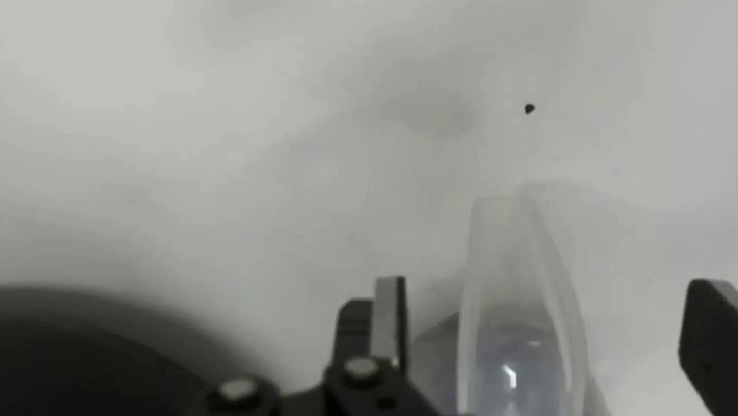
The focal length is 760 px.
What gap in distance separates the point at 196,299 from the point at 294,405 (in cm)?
15.4

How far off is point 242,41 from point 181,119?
3.2 cm

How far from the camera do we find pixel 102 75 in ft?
0.77

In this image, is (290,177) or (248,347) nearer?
(290,177)

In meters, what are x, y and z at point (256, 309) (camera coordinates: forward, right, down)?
(0.265, -0.039, 0.035)

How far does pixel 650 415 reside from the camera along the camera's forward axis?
0.864 ft

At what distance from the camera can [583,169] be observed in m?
0.23

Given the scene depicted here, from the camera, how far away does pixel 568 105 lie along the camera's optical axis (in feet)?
0.73

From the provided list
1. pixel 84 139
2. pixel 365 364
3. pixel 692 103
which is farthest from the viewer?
pixel 84 139

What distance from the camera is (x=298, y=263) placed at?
256 mm

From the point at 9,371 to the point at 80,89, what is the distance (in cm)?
8.6

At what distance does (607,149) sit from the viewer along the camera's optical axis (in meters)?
0.23

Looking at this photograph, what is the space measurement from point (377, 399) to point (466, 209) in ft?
0.43

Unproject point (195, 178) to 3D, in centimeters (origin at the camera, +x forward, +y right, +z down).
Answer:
(24.7, -5.5, -0.9)

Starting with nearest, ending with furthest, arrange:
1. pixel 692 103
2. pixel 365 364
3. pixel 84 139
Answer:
pixel 365 364, pixel 692 103, pixel 84 139

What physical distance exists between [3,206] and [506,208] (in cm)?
16.6

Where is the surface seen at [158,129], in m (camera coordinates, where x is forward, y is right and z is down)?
(0.242, -0.065, -0.024)

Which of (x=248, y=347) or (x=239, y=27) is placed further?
(x=248, y=347)

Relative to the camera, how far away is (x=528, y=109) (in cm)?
22.2

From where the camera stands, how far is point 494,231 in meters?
0.24

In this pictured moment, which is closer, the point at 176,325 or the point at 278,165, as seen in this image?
the point at 278,165

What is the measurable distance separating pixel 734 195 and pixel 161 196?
180 mm

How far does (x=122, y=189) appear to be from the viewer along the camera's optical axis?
0.25m
